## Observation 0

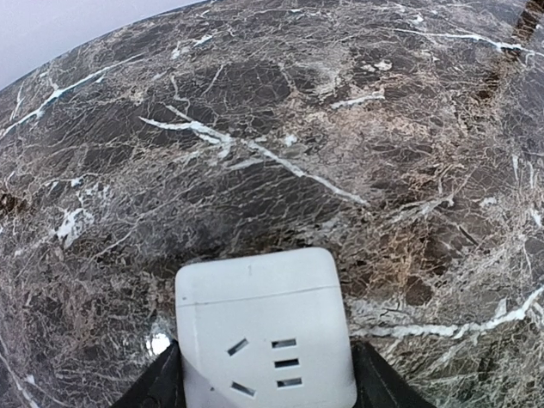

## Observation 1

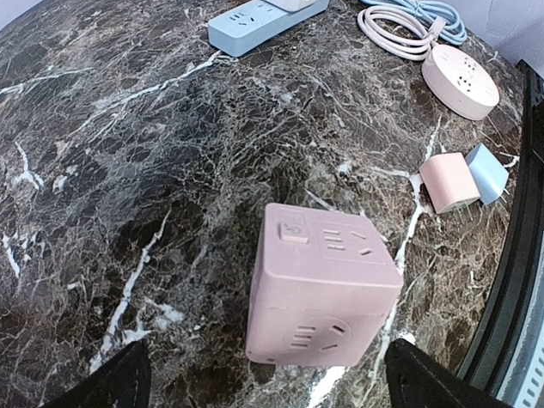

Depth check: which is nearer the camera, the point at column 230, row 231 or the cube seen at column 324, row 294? The cube seen at column 324, row 294
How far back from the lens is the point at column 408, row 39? 29.5 centimeters
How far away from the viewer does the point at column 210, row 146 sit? 21.7 centimeters
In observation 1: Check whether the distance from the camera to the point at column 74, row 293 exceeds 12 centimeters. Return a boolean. True
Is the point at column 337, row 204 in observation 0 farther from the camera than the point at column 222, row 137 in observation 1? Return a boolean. False
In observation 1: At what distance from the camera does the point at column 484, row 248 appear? 21.3 centimeters
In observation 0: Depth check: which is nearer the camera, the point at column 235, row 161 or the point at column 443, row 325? The point at column 443, row 325
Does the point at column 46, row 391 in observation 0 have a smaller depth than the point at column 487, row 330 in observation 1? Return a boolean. True
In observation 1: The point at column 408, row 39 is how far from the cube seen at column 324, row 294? 33.4 centimeters
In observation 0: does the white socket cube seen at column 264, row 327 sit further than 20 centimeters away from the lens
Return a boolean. False
